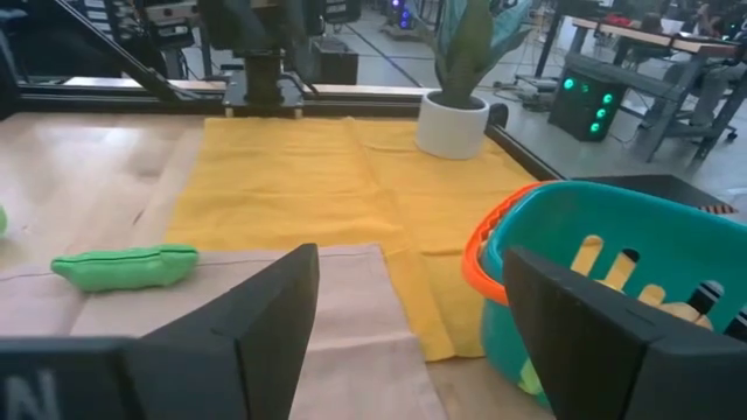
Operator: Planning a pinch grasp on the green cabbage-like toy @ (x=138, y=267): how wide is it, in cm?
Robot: Just about 2.8 cm.
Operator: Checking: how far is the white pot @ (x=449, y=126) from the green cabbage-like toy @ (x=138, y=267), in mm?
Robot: Approximately 403 mm.
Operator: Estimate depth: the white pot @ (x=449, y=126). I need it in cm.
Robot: The camera is 52.2 cm from the white pot @ (x=449, y=126).
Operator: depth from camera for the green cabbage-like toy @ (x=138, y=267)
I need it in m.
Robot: Maybe 0.276 m.
